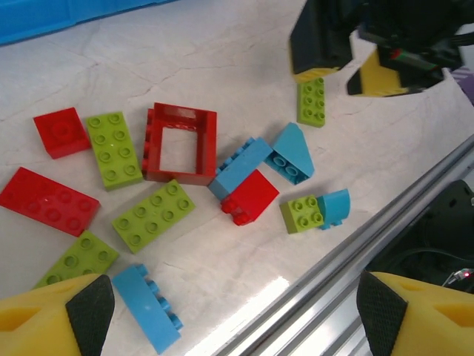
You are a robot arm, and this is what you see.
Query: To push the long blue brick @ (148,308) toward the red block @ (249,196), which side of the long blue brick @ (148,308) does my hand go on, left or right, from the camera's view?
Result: left
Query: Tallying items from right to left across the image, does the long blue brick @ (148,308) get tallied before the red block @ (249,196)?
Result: no
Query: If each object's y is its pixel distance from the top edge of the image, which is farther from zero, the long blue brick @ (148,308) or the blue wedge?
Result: the long blue brick
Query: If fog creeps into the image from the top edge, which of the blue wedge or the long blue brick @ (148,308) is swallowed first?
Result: the blue wedge
